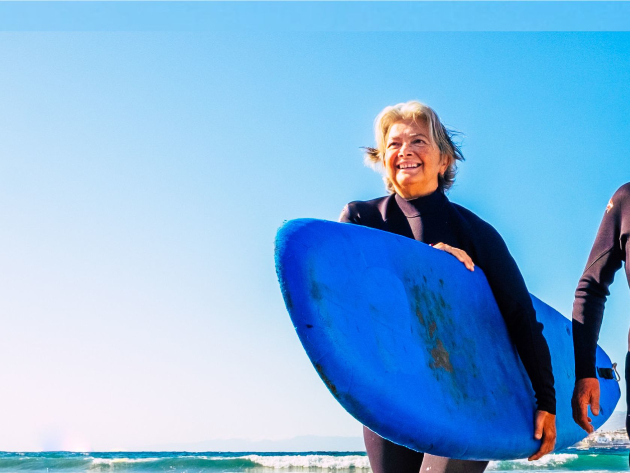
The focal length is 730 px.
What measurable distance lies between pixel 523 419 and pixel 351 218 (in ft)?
2.66

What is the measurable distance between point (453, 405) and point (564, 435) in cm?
83

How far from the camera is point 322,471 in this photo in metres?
15.5

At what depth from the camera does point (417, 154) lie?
2.23m

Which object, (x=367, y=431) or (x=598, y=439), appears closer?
(x=367, y=431)

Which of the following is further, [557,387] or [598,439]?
[598,439]

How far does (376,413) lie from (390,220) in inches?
30.6

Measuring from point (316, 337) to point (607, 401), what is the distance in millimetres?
1931

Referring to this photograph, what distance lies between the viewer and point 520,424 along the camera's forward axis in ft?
7.16

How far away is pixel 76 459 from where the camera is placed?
18.1 m

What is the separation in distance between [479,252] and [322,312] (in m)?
0.83

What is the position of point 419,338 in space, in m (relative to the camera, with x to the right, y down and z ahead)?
(0.29, 0.28, 1.98)

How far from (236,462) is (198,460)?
1769 millimetres

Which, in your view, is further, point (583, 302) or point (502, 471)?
point (502, 471)

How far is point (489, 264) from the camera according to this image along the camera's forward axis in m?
2.29

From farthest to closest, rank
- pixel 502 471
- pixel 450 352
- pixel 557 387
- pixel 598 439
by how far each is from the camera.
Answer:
pixel 598 439, pixel 502 471, pixel 557 387, pixel 450 352

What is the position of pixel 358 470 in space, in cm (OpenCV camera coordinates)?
(87, 472, 1472)

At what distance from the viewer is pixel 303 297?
5.38ft

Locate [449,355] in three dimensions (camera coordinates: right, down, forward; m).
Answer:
(0.38, 0.34, 2.08)

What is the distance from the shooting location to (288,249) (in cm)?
169

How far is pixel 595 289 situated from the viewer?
224 centimetres

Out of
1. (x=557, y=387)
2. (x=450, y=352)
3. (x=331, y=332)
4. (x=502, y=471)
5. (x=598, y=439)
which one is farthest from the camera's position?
(x=598, y=439)

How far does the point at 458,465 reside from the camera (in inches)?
80.3
